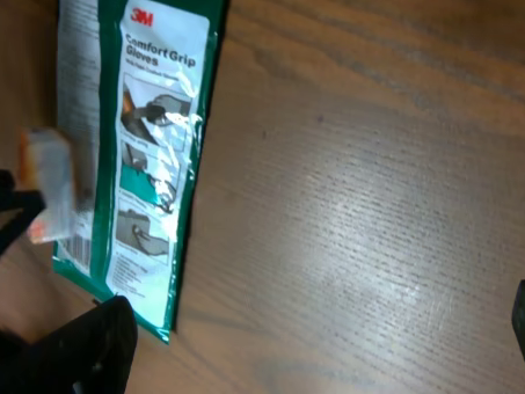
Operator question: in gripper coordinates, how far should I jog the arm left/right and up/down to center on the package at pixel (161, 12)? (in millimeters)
left 92 millimeters / up 72 millimeters

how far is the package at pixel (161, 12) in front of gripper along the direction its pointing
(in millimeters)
173 millimeters

